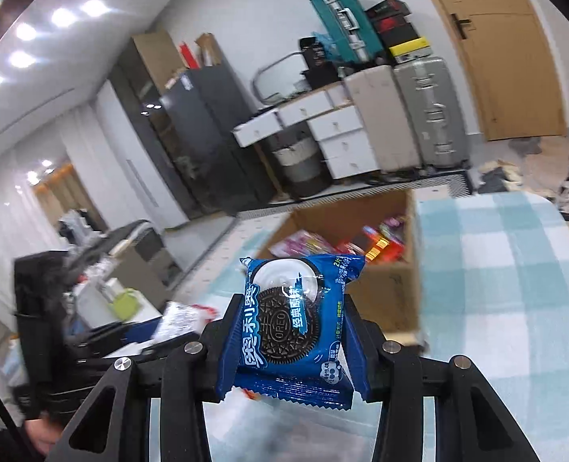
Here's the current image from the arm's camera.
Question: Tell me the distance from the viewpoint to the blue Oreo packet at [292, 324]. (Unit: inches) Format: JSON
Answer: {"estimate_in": 3.8}

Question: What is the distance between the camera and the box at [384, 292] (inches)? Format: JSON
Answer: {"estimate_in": 8.0}

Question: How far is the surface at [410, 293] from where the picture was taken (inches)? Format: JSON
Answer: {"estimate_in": 7.4}

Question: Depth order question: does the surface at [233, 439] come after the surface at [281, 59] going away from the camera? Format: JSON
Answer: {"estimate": false}

